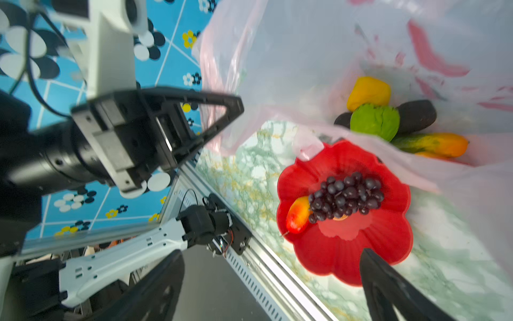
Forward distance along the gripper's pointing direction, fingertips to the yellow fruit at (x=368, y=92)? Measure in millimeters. Approx. 274 mm.
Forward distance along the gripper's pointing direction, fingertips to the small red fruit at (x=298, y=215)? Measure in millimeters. Approx. 226 mm.
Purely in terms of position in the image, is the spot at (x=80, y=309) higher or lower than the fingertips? Lower.
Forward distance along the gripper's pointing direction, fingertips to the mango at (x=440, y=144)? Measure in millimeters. Approx. 194 mm.
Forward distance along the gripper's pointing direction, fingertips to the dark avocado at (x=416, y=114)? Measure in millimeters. Approx. 227 mm.
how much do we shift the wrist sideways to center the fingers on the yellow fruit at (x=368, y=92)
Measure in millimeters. Right by 179 mm.
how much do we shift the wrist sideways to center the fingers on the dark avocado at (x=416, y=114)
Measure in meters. Right by 0.238 m.
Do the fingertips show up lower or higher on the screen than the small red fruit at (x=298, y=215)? Lower.
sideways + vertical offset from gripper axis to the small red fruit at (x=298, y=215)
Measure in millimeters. Right by 64 mm, down by 183 mm.
